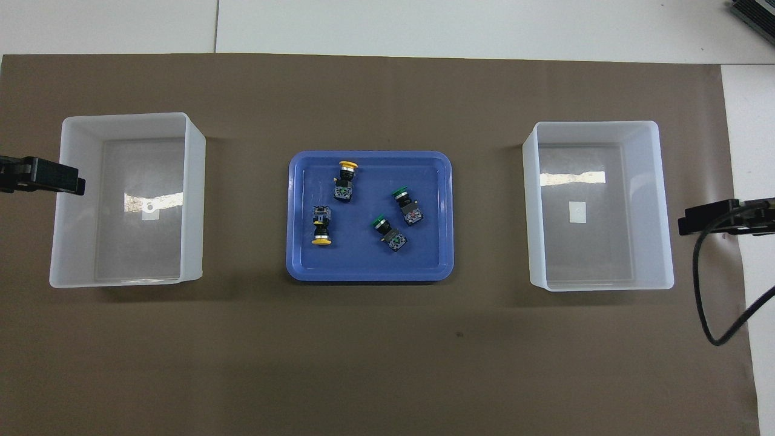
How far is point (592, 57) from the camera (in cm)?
93.5
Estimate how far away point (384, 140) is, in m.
0.902
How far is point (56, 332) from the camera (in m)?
0.833
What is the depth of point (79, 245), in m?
0.835
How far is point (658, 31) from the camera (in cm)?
94.6
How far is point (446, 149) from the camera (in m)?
0.899
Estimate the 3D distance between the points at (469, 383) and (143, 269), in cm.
70.6
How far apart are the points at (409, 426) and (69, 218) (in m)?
0.778
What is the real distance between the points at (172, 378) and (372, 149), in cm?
61.3
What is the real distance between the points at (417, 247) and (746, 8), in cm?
92.0
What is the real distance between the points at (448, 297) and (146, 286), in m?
0.619
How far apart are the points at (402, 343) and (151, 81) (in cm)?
79.2
